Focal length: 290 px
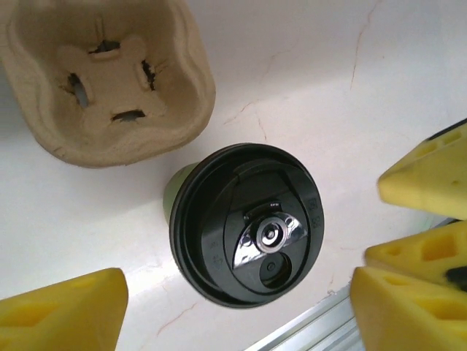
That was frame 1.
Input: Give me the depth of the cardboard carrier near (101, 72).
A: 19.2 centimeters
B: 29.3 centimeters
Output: A: 19.2 centimeters
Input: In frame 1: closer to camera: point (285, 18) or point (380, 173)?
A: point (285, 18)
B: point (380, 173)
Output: A: point (285, 18)
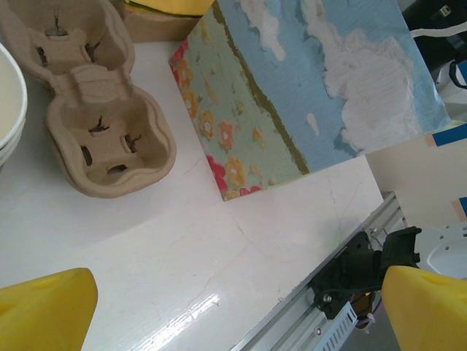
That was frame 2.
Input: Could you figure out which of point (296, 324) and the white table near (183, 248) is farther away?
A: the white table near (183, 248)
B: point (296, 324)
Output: B: point (296, 324)
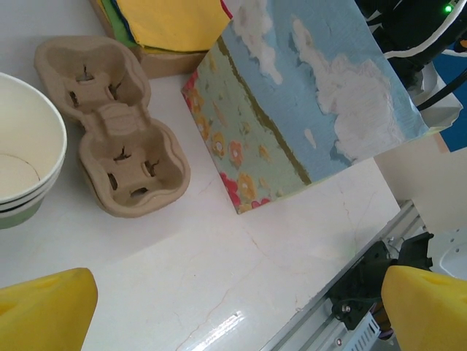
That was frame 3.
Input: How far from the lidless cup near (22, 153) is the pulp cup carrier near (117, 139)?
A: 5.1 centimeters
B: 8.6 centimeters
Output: B: 8.6 centimeters
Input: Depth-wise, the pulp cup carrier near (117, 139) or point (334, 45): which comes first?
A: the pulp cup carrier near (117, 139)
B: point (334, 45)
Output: B: point (334, 45)
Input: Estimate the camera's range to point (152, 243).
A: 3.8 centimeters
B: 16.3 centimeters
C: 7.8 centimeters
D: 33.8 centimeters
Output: D: 33.8 centimeters
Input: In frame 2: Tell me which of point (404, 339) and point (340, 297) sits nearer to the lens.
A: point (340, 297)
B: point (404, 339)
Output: B: point (404, 339)
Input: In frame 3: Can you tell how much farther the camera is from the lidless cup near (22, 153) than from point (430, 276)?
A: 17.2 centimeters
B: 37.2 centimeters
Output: A: 17.2 centimeters
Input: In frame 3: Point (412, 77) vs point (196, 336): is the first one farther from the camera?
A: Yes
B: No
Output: B: No
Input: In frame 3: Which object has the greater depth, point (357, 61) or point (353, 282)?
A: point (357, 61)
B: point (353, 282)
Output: B: point (353, 282)
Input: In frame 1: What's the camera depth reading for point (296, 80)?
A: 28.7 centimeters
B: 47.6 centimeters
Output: A: 28.7 centimeters
